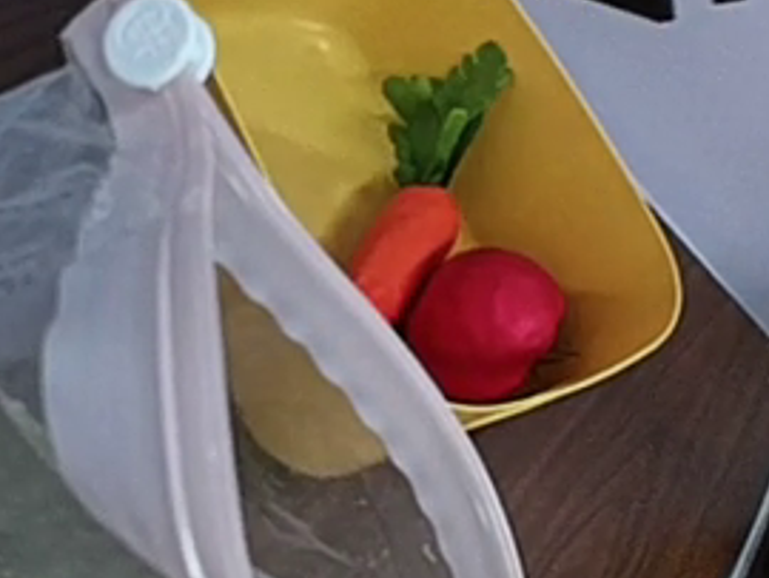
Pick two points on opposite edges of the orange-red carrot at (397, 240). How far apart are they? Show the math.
Physical size ≈ 3.7 cm
Edge pixels: (373, 223), (433, 266)
Size in pixels = √((433 - 373)² + (266 - 223)²) = 74 px
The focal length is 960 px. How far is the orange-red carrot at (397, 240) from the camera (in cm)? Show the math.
Depth = focal length × physical size / size in pixels = 960 × 3.7 / 74 = 48.0 cm
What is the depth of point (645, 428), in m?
0.53
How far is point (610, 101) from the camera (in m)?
0.71
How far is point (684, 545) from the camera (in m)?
0.48
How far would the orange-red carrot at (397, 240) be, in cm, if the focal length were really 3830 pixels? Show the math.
Depth = focal length × physical size / size in pixels = 3830 × 3.7 / 74 = 191.5 cm
